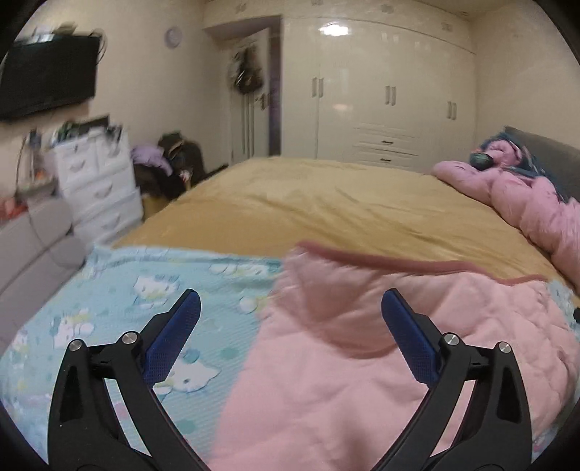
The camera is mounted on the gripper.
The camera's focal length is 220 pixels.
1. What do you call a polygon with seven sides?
A heptagon
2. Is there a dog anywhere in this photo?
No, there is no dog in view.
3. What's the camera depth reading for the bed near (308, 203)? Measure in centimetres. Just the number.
76
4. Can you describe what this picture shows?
A bedroom with a tan-covered bed, a light blue patterned cloth and a crumpled pale pink cloth in front, a tall white wardrobe behind, and black gripper fingers along the bottom edge.
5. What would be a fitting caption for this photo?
A robot's black gripper fingers reach toward a pale pink cloth in a bedroom.
